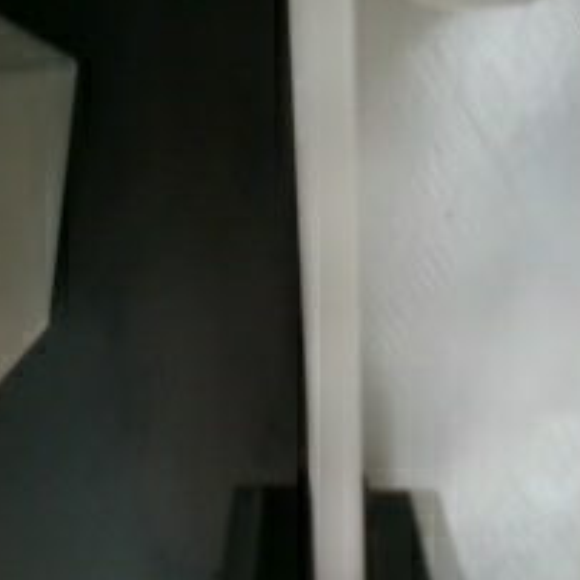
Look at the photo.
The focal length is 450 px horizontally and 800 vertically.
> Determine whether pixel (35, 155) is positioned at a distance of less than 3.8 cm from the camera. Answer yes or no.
no
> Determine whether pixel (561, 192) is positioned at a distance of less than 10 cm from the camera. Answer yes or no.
yes
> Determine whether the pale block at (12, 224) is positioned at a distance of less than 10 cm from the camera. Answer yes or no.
yes
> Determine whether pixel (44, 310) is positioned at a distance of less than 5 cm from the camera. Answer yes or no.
no
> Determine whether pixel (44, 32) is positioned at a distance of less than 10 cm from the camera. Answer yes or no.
yes
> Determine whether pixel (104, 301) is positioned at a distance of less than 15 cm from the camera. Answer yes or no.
yes
